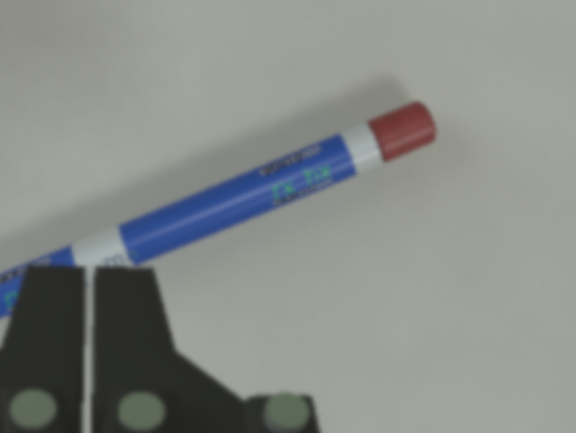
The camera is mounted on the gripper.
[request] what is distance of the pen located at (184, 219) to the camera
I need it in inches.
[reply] 6.1in
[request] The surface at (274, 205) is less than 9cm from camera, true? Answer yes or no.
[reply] no
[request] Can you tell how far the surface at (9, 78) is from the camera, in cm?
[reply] 16.1cm
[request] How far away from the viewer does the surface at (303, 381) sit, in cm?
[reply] 16.6cm
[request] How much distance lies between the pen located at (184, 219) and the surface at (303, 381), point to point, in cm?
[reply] 4.4cm
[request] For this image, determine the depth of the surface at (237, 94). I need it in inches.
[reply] 6.4in
